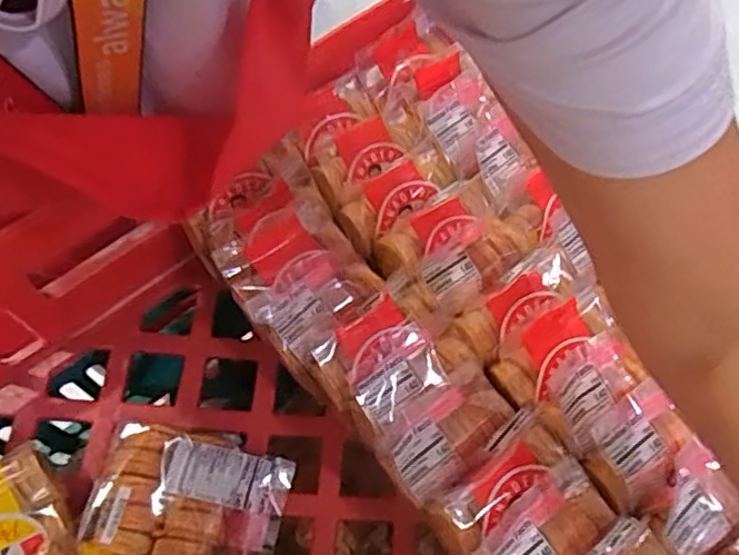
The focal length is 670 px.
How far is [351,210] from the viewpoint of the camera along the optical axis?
1.596 ft

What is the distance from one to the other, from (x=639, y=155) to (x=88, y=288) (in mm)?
428

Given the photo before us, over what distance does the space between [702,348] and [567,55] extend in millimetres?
142

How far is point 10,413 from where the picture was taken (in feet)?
1.680

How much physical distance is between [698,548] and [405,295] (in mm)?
238

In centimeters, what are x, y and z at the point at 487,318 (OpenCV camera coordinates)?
(7.9, 2.8, 44.2)

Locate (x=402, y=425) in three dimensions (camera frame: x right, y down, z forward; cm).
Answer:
(2.1, 9.0, 40.4)

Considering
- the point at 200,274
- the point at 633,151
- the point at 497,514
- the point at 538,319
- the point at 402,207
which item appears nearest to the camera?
the point at 633,151

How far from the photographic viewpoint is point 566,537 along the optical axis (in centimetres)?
38.5

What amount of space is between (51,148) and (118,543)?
0.291 metres

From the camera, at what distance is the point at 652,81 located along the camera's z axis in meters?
0.217

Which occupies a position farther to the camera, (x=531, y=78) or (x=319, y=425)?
(x=319, y=425)

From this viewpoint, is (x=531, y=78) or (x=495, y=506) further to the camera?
(x=495, y=506)

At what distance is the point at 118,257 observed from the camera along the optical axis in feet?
1.684

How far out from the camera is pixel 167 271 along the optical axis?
0.557 meters

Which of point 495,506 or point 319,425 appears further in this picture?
point 319,425

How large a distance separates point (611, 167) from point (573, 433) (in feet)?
0.747

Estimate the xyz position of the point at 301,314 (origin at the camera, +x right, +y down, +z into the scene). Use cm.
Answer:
(-4.4, 2.4, 44.4)

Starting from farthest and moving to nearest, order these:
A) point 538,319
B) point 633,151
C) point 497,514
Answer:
point 538,319 > point 497,514 > point 633,151

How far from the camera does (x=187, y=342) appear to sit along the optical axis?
1.769 feet

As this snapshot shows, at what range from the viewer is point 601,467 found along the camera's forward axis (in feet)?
1.313

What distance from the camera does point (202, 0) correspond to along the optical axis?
246 mm

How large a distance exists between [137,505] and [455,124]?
0.350m
